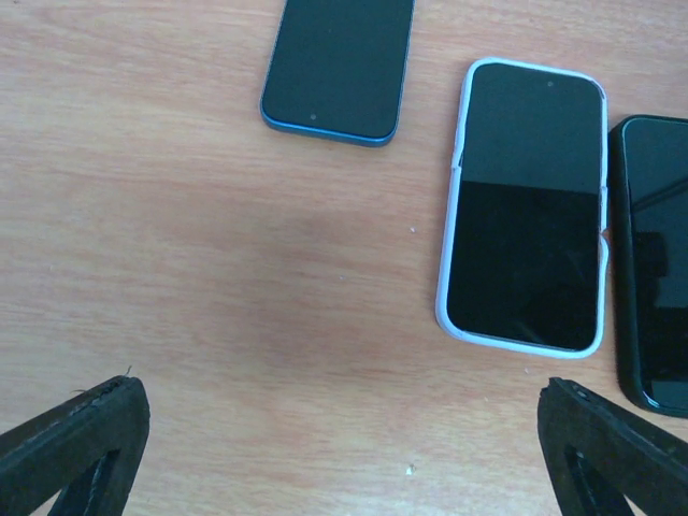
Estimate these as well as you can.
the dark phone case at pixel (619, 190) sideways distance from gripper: 13.8 cm to the right
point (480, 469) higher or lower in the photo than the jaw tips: lower
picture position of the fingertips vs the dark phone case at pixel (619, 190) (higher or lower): lower
